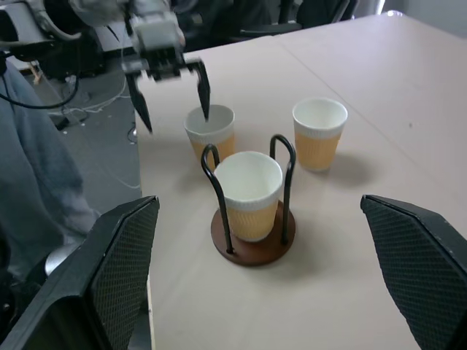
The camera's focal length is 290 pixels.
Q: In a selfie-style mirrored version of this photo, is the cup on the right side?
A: No.
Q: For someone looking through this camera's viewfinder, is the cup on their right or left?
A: Right.
